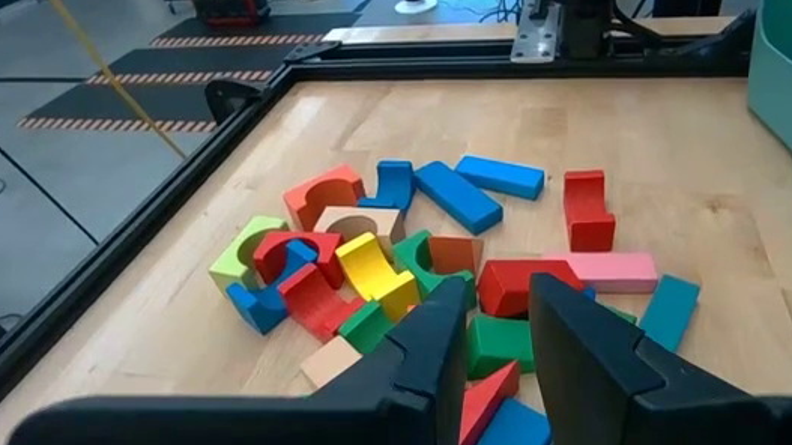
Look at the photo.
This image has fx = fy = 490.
Q: Distance between end-effector fingertips and the plain wooden block at column 335, row 357? In centimetres, please.
A: 19.3 cm.
Q: Distance between end-effector fingertips and the green block at column 362, row 329? In centimetres, please.
A: 20.2 cm.
